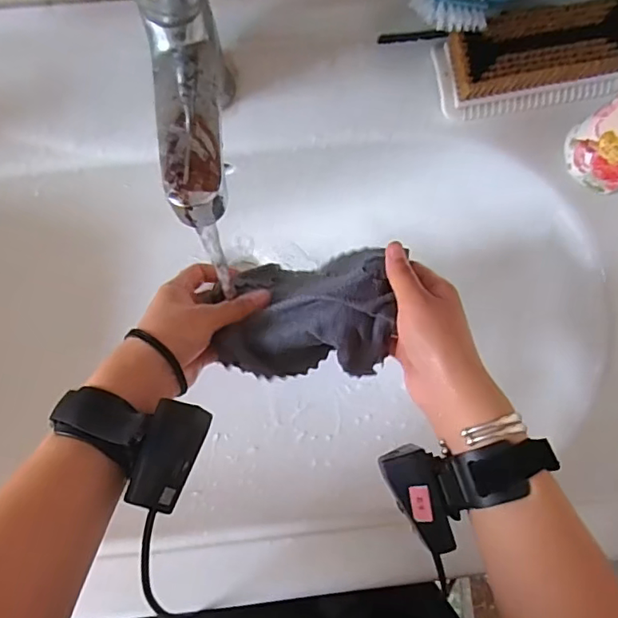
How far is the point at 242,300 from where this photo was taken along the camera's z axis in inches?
16.88

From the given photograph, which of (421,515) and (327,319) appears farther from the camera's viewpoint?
(327,319)

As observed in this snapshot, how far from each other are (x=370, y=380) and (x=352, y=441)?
6.7cm

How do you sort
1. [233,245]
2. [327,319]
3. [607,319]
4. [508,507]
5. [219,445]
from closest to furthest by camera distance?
[508,507] → [327,319] → [607,319] → [219,445] → [233,245]

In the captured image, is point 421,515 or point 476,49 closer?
point 421,515

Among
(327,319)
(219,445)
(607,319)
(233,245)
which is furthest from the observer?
(233,245)

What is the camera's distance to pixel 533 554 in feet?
0.977

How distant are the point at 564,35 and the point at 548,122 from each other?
0.205 ft

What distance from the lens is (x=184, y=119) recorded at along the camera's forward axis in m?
0.331

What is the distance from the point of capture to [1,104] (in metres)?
0.450

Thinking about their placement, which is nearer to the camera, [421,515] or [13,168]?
[421,515]

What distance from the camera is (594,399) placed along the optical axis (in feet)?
1.462

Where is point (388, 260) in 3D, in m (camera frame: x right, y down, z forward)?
(0.058, -0.034, 0.399)

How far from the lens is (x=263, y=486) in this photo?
461 mm

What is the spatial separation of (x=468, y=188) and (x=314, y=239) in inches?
6.35

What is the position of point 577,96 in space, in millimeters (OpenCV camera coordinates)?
(220, -172, 458)

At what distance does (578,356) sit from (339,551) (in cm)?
26.2

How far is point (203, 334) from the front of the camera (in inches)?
16.00

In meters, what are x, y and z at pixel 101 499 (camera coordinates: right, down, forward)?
(-0.129, 0.119, 0.328)

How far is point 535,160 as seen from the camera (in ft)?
1.559

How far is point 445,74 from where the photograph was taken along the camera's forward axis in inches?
17.97

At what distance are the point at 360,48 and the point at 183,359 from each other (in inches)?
11.65

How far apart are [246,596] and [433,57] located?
45.2 centimetres
